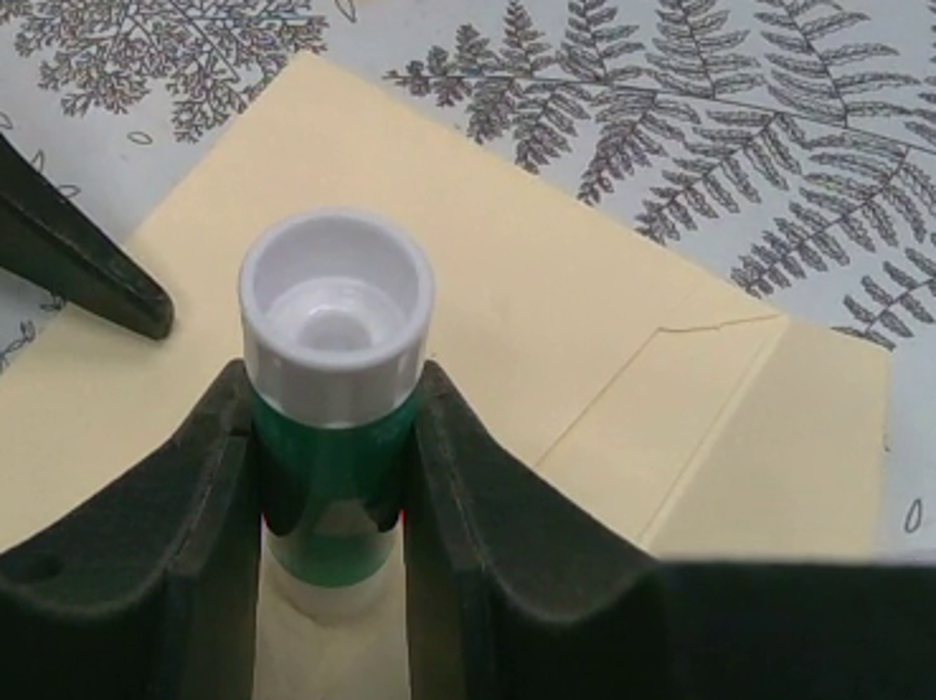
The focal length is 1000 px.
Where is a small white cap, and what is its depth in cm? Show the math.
Position in the image: (336, 285)
Opposite edges: (336, 209), (336, 424)
Apparent size = 424 − 209 = 215 px
True size ≈ 2.2 cm
Distance from the camera = focal length × true size ÷ apparent size = 1000 × 2.2 ÷ 215 = 10.2 cm
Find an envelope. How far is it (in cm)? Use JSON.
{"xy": [714, 424], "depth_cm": 16.6}
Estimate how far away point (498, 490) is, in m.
0.097
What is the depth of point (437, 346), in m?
0.179
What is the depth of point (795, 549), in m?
0.155
